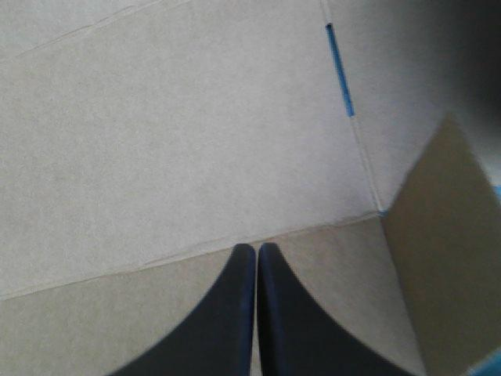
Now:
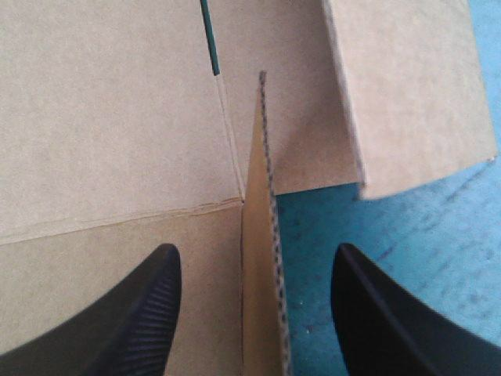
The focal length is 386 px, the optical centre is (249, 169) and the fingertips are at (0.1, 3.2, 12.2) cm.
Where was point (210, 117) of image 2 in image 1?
[346, 149]
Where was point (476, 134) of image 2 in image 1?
out of view
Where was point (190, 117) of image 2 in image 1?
[329, 150]
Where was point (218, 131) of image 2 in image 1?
[354, 159]
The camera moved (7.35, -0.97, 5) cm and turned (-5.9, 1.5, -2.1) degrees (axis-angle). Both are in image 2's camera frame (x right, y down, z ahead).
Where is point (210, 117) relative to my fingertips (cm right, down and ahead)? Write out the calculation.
In image 1: (346, 149)
Lens distortion: small
With the camera's turn undone = (346, 149) rotated by (5.9, -1.5, 2.1) degrees = (338, 112)
Disparity in x = 338 - 210 = 128 px
Pixels from centre = 338 - 249 = 89 px
Depth = (focal length · move right - pixels from centre · move ahead) / disparity = (386 · 7.35 - 89 · 5) / 128 = (2837.1 - 445) / 128 = 2392.1 / 128 = 18.7 cm
Right of the camera = (x - centre x) · depth / focal length = (210 - 249) · 18.7 / 386 = -1.9 cm
Down from the camera = (y - centre y) · depth / focal length = (117 - 169) · 18.7 / 386 = -2.5 cm
From the fingertips = (right, down, depth) - fingertips = (-1.9, -2.5, 18.7) - (0.1, 3.2, 12.2) = (-2.0, -5.7, 6.5) cm
If I closed now, would that point be between the fingertips? no
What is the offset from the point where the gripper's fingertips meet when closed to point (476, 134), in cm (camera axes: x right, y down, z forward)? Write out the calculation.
In image 1: out of view, so can't triangulate
Estimated depth ≈ 11.6 cm
Right of the camera = (x - centre x) · depth / focal length = (476 - 249) · 11.6 / 386 = 6.8 cm
Down from the camera = (y - centre y) · depth / focal length = (134 - 169) · 11.6 / 386 = -1.1 cm
From the fingertips = (right, down, depth) - fingertips = (6.8, -1.1, 11.6) - (0.1, 3.2, 12.2) = (6.7, -4.3, -0.6) cm
If I closed now, would that point be between the fingertips? no
